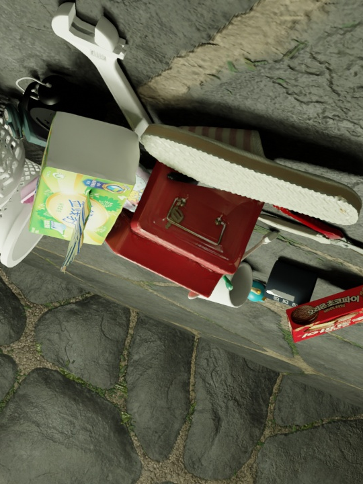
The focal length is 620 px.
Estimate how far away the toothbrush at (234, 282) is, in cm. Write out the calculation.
Edges: (189, 299), (278, 231)
Physical span across the view ≈ 16.8 cm
Span in pixels = sqrt((278 - 189)^2 + (299 - 231)^2) = 112 px
Depth = focal length * physical span / span in pixels = 620 * 16.8 / 112 = 93.0 cm
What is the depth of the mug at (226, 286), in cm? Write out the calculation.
Edges: (201, 298), (246, 262)
Physical span across the view ≈ 11.7 cm
Span in pixels = sqrt((246 - 201)^2 + (298 - 262)^2) = 58 px
Depth = focal length * physical span / span in pixels = 620 * 11.7 / 58 = 125.1 cm
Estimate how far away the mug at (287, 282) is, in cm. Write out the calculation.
Edges: (269, 276), (312, 293)
Physical span across the view ≈ 8.5 cm
Span in pixels = sqrt((312 - 269)^2 + (293 - 276)^2) = 46 px
Depth = focal length * physical span / span in pixels = 620 * 8.5 / 46 = 114.6 cm
